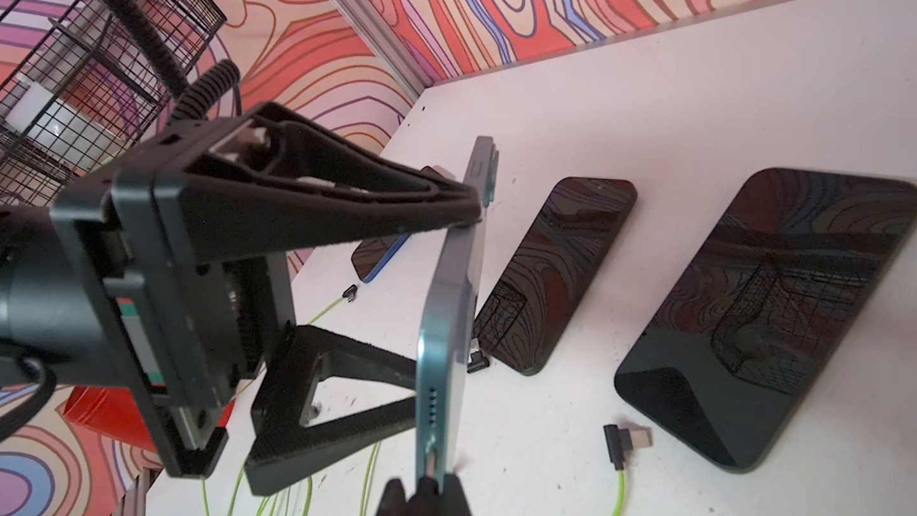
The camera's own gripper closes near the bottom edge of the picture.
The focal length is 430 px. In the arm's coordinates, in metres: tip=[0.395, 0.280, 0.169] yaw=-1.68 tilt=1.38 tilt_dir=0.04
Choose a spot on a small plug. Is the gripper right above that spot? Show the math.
Small plug: at (624, 438)
Spot straight below the gripper: (430, 500)
Error right in the picture ~ 0.012 m
Error up in the picture ~ 0.073 m
Picture right, in the arm's axes = (cos(yaw), sin(yaw)) = (cos(-1.68), sin(-1.68)) = (-0.109, -0.994)
Picture up, in the arm's axes = (-sin(yaw), cos(yaw)) = (0.994, -0.109)
Move = error right * picture right + error up * picture up = 0.012 * (-0.109, -0.994) + 0.073 * (0.994, -0.109) = (0.071, -0.020) m
Goal = tip + move = (0.395, 0.280) + (0.071, -0.020) = (0.466, 0.260) m
Length of the move = sqrt(0.071**2 + (-0.020)**2) = 0.074 m
Lined up (within 0.02 m)? 0.074 >= 0.02, so no
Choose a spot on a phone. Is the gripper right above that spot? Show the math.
Phone: at (522, 318)
Spot straight below the gripper: (430, 500)
Error right in the picture ~ -0.028 m (measured parallel to the ground, though from here the point appears right of the landing spot)
Error up in the picture ~ 0.168 m
Picture right, in the arm's axes = (cos(yaw), sin(yaw)) = (cos(-1.68), sin(-1.68)) = (-0.109, -0.994)
Picture up, in the arm's axes = (-sin(yaw), cos(yaw)) = (0.994, -0.109)
Move = error right * picture right + error up * picture up = -0.028 * (-0.109, -0.994) + 0.168 * (0.994, -0.109) = (0.170, 0.010) m
Goal = tip + move = (0.395, 0.280) + (0.170, 0.010) = (0.565, 0.290) m
Length of the move = sqrt(0.170**2 + 0.010**2) = 0.170 m
Lined up (within 0.02 m)? 0.170 >= 0.02, so no
